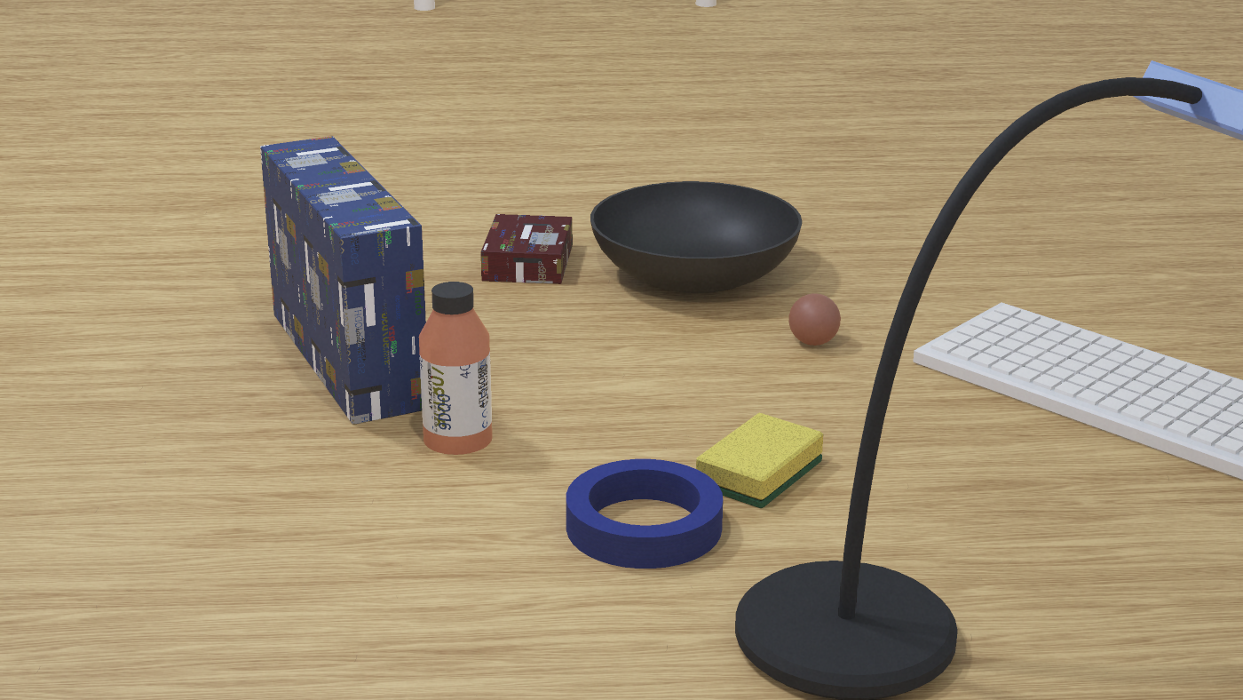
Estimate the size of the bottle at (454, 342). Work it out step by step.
Actual size ≈ 12.8 cm
Opposite edges: (452, 281), (458, 454)
Size in the image = √((458 - 452)² + (454 - 281)²) = 173 px
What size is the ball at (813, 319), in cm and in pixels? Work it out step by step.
Actual size ≈ 4.2 cm
Opposite edges: (788, 319), (840, 319)
Size in the image = 840 - 788 = 52 px
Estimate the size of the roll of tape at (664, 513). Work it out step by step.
Actual size ≈ 10.4 cm
Opposite edges: (566, 513), (722, 513)
Size in the image = 722 - 566 = 156 px
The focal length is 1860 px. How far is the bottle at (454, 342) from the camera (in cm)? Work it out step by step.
Distance from the camera = focal length · actual size / size in the image = 1860 · 12.8 / 173 = 137.6 cm
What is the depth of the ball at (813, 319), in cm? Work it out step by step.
Distance from the camera = focal length · actual size / size in the image = 1860 · 4.2 / 52 = 150.2 cm
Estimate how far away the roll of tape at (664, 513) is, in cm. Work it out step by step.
Distance from the camera = focal length · actual size / size in the image = 1860 · 10.4 / 156 = 124.0 cm
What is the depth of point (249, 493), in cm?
131.7
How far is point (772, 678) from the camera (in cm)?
111.5
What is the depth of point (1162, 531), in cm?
127.6
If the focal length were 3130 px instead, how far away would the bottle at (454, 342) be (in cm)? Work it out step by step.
Distance from the camera = focal length · actual size / size in the image = 3130 · 12.8 / 173 = 231.6 cm
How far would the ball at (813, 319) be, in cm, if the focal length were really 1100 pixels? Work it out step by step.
Distance from the camera = focal length · actual size / size in the image = 1100 · 4.2 / 52 = 88.8 cm
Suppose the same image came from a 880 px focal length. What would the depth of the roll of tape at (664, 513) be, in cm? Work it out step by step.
Distance from the camera = focal length · actual size / size in the image = 880 · 10.4 / 156 = 58.7 cm
